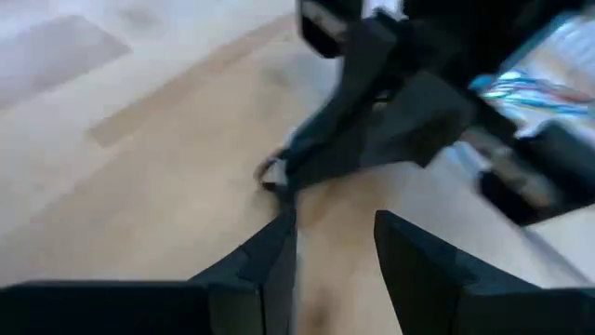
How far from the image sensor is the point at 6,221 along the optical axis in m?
0.111

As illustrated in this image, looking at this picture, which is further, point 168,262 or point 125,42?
point 125,42

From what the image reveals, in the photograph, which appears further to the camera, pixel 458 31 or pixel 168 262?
pixel 458 31

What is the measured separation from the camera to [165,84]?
0.171 meters

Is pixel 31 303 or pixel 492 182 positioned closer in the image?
pixel 31 303

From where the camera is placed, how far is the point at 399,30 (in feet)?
0.488

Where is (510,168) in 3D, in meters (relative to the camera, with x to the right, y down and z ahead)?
(0.100, -0.001, 0.141)

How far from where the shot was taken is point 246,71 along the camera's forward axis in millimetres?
197

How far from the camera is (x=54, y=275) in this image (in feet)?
0.348

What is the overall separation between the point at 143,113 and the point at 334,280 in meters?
0.127

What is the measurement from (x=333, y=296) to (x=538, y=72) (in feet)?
1.207

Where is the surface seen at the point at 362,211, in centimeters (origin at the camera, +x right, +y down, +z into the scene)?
(3.3, 2.2, 16.1)

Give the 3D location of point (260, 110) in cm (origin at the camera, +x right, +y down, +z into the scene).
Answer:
(-2.4, -3.6, 18.1)

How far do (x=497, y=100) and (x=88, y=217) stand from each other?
1.038ft

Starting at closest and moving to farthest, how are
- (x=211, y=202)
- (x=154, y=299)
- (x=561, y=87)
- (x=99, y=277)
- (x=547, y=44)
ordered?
(x=154, y=299) < (x=99, y=277) < (x=211, y=202) < (x=561, y=87) < (x=547, y=44)

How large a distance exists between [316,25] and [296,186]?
11.7cm

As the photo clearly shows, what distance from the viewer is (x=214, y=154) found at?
0.506 ft

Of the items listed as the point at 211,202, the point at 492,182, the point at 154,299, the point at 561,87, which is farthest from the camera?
the point at 561,87

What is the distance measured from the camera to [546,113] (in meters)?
0.286

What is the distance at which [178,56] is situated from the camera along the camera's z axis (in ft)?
0.612

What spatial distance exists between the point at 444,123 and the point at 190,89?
5.39 inches

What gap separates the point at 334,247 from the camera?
0.144 metres

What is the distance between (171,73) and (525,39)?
0.182m
